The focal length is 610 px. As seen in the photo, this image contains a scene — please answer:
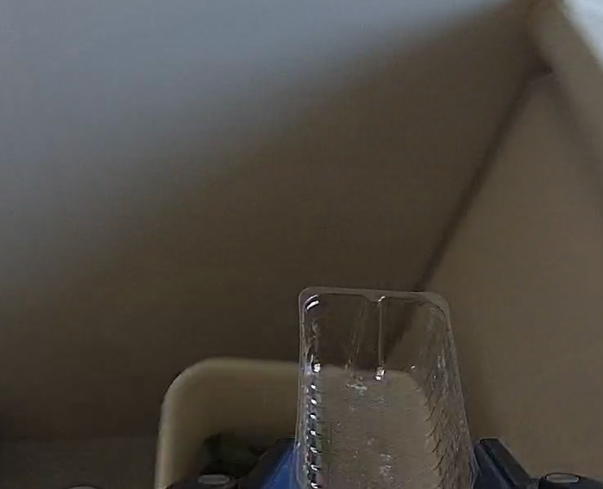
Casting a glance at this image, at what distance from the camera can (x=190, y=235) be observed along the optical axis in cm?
48.7

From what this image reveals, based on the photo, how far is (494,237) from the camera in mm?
465

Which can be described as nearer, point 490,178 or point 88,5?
point 88,5

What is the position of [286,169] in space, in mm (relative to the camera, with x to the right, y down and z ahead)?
(-12, -55, 441)

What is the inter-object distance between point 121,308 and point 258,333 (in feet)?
0.491

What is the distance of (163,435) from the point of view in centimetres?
39.9

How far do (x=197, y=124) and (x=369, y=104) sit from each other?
0.116 metres

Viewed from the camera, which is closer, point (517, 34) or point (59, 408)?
point (517, 34)

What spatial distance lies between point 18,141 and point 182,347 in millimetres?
325

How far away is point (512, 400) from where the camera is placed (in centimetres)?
43.0

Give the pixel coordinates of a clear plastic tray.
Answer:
[380, 402]

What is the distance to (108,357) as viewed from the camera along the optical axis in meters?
0.631

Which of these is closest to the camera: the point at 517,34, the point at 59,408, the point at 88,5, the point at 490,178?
the point at 88,5

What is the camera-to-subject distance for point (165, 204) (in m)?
0.453

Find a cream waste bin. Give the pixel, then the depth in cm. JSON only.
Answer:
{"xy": [177, 411], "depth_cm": 41.7}

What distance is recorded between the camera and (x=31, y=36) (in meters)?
0.316

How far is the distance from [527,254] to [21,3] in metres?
0.374

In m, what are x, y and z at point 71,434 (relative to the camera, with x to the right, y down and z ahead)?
(-0.344, 0.265, 0.807)

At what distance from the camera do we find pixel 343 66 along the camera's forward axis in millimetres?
371
